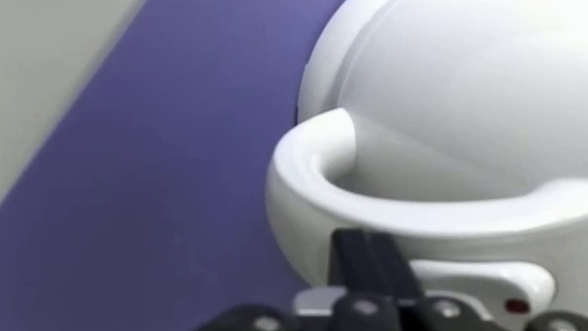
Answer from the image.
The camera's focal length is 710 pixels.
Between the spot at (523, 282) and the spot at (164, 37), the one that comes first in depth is the spot at (523, 282).
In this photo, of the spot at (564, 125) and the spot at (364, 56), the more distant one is the spot at (364, 56).
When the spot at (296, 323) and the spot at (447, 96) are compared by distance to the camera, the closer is the spot at (296, 323).
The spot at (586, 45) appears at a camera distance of 21 cm.
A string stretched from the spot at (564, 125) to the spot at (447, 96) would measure 5 cm.
